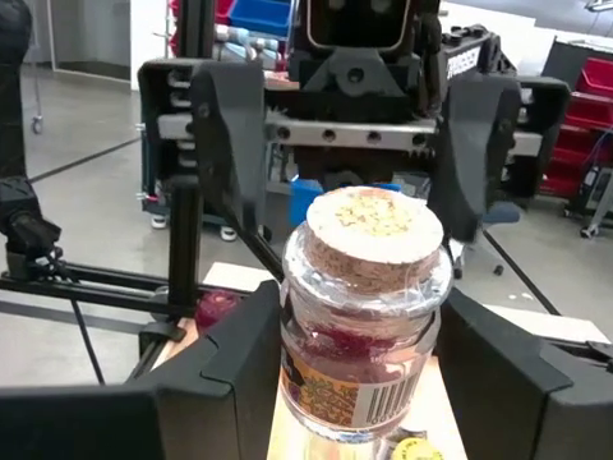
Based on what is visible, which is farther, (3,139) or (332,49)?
(3,139)

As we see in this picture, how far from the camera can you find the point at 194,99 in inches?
6.47

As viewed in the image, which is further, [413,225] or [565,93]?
[565,93]

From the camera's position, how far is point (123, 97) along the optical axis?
18.213ft

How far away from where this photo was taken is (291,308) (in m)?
0.097

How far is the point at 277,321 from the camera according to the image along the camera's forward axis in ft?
0.300

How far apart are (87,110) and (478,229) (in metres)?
6.061

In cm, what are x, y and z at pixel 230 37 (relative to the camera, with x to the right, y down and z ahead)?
(-42.6, -108.3, 235.1)

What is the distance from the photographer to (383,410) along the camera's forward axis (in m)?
0.103

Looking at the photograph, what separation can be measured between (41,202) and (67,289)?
2485 mm

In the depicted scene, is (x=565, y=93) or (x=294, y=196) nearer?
(x=565, y=93)

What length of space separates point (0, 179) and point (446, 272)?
633mm

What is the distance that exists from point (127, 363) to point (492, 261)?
2.523 meters

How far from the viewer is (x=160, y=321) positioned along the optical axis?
0.626 metres

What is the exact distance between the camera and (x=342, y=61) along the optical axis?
0.179 m

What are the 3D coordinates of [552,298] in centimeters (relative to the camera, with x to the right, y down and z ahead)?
(158.8, 44.1, 260.4)

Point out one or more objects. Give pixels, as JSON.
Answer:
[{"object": "small clear jar", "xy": [360, 326]}]

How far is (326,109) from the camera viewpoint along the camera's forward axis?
0.185 meters
